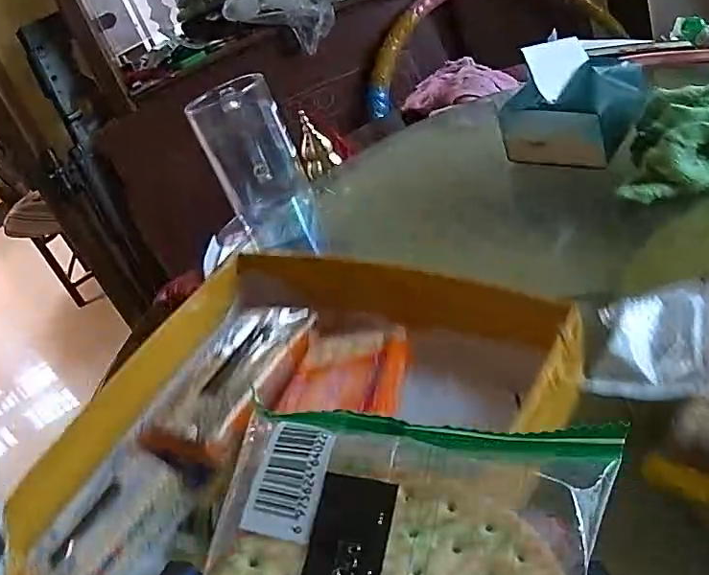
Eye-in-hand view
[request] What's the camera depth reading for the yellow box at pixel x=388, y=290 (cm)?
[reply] 31.3
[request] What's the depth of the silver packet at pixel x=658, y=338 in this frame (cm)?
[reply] 24.8
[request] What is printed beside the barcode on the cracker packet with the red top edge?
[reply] Its top edge is green, not red.
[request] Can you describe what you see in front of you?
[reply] A clear packet of crackers is held up in front of an open yellow box of packets on a table, with a clear cylindrical container, a tissue box and crumpled cloths behind it.
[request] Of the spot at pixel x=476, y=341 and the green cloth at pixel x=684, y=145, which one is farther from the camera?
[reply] green cloth at pixel x=684, y=145
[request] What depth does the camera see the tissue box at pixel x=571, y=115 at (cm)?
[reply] 40.6
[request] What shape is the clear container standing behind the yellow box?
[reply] It is a tall cylinder.
